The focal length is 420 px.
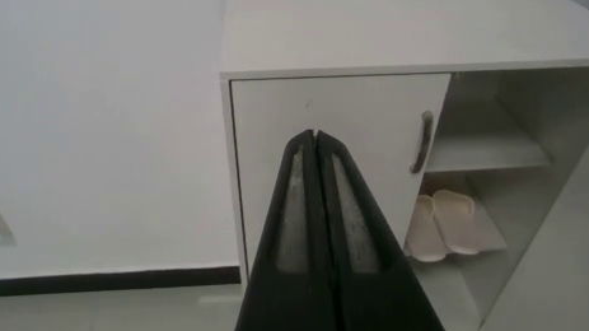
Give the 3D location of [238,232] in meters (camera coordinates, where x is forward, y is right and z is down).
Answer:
(0.540, -0.073, 0.086)

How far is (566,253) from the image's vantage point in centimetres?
63.6

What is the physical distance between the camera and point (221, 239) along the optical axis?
96.2 cm

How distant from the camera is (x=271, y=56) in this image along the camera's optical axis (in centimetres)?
42.1

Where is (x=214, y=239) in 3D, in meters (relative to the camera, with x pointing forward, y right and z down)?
(0.959, -0.186, 0.171)

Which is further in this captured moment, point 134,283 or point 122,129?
point 134,283

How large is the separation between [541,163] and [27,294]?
44.58 inches

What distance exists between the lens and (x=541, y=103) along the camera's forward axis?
65.1 cm

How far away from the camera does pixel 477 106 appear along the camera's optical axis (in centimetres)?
75.5

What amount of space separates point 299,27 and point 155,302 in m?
0.80

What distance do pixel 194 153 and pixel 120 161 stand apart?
14.1 cm

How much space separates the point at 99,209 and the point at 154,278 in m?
0.24

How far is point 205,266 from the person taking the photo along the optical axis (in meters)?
1.01

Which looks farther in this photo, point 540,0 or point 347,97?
point 540,0

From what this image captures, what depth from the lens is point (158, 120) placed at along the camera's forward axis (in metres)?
0.74

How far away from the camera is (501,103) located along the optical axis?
75.6 cm

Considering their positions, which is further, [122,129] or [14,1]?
[122,129]
